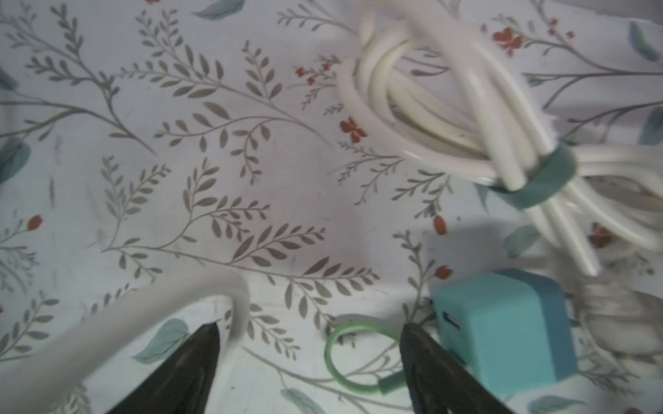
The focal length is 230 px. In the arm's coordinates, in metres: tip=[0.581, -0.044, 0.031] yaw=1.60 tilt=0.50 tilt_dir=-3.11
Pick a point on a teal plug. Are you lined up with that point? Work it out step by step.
Teal plug: at (502, 319)
Spot straight below the gripper: (315, 314)
Gap right in the image ≈ 0.076 m
Gap up in the image ≈ 0.007 m (measured in the arm's xy plane; from this camera angle, the point appears below the landing spot)
Image right, in the arm's axes = (cos(yaw), sin(yaw)) = (cos(1.60), sin(1.60)) = (-0.029, 1.000)
Image up, in the arm's axes = (-sin(yaw), cos(yaw)) = (-1.000, -0.029)
Move = gap right × image right + gap up × image up = 0.076 × (-0.029, 1.000) + 0.007 × (-1.000, -0.029) = (-0.009, 0.076) m
Goal = tip + move = (0.581, -0.044) + (-0.009, 0.076) = (0.572, 0.032) m
Length of the move = √((-0.009)² + 0.076²) = 0.077 m
Lined up (within 0.02 m)? 0.077 ≥ 0.02, so no
